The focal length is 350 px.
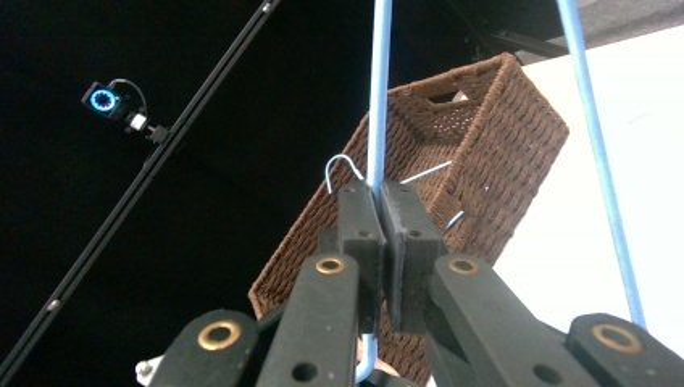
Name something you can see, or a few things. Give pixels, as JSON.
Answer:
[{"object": "wire", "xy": [376, 97]}]

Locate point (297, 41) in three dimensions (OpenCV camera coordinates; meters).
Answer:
(-0.135, -0.482, 1.099)

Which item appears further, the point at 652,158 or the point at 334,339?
the point at 652,158

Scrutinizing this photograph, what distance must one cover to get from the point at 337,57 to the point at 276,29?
214 millimetres

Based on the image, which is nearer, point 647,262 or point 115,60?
point 647,262

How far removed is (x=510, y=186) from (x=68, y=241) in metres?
1.125

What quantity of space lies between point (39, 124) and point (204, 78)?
1.390ft

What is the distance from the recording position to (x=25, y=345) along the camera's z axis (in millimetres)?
968

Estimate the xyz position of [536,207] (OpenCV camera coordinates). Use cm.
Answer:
(20.3, 1.4, 36.1)

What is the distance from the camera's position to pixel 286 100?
1.122 m

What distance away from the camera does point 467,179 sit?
0.330 metres

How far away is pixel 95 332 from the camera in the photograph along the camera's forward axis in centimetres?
104.0

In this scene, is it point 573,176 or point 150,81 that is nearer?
point 573,176

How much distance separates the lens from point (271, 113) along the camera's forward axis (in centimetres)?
111.2

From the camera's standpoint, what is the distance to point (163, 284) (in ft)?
3.569

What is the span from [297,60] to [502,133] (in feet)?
2.958

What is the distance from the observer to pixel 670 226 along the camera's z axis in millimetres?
261

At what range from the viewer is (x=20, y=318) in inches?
37.80
